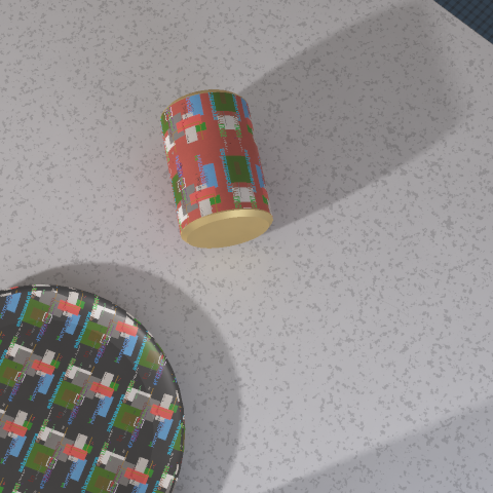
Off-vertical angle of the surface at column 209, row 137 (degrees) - 88°
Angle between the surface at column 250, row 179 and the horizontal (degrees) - 41°
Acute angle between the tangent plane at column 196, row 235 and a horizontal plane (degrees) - 90°
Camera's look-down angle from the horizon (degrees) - 72°
